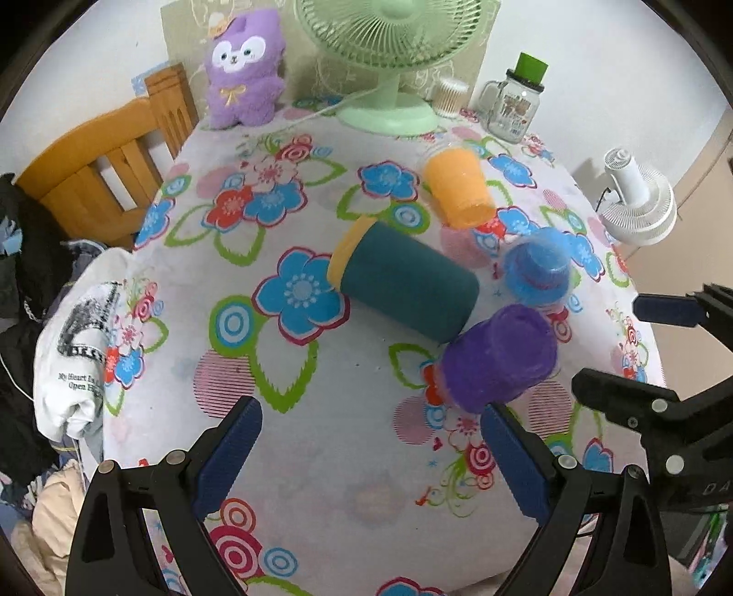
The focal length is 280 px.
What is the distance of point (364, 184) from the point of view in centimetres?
30.6

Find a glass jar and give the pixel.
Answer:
[512,106]

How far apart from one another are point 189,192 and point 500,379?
0.396 metres

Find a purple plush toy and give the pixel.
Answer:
[243,68]

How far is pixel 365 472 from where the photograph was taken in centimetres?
18.7

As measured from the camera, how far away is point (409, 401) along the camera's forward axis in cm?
21.2

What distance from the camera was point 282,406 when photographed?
0.202 m

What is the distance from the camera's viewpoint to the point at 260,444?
188mm

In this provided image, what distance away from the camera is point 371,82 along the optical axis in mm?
403

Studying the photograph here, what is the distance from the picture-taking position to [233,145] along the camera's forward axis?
333 millimetres

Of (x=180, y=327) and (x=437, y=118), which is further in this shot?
(x=437, y=118)

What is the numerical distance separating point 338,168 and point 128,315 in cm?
30.1

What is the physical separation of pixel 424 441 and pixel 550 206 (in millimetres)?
378

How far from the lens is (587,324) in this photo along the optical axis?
0.258 metres

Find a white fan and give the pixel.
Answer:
[636, 201]

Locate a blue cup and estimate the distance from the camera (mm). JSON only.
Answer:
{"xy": [538, 270], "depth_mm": 232}

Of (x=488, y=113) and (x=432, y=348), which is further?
(x=488, y=113)

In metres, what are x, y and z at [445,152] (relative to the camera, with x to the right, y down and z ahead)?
(0.080, -0.173, 0.249)

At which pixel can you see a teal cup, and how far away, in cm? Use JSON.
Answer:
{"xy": [403, 285], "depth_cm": 19.8}

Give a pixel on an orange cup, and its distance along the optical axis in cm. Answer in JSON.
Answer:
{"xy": [458, 187], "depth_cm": 25.1}

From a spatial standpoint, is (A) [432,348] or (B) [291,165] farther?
(B) [291,165]

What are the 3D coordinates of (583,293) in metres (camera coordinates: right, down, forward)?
(0.267, -0.032, 0.276)

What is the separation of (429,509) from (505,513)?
0.234ft
